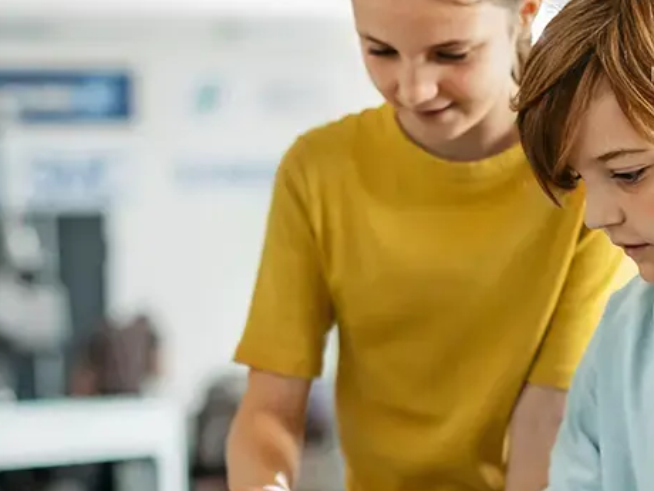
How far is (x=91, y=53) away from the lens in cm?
834

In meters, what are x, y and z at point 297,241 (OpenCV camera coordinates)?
(-0.03, 0.00, 1.43)

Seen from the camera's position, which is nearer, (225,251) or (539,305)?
(539,305)

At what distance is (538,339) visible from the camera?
4.43ft

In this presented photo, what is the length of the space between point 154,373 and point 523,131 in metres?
5.89

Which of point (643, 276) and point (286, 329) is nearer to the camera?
point (643, 276)

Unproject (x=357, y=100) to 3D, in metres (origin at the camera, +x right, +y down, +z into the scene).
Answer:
(0.03, -0.16, 1.65)

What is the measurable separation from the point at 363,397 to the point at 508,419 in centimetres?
14

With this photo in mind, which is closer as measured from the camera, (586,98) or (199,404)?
(586,98)

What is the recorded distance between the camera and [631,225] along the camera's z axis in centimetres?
102

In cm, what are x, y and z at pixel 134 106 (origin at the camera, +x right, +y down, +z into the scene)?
(-107, -77, 837)

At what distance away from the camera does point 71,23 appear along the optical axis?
27.3 feet

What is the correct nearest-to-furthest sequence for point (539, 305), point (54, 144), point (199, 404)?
point (539, 305) → point (199, 404) → point (54, 144)

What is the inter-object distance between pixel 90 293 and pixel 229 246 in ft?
2.63

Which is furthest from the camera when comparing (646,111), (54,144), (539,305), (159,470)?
(54,144)

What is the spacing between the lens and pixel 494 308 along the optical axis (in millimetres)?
1354

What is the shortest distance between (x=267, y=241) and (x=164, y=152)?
22.9ft

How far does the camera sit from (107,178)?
326 inches

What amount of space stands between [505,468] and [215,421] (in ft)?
13.5

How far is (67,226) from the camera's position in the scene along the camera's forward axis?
27.0 feet

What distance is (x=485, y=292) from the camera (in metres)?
1.35

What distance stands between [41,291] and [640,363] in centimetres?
488

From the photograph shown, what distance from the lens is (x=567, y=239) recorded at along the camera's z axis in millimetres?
1340
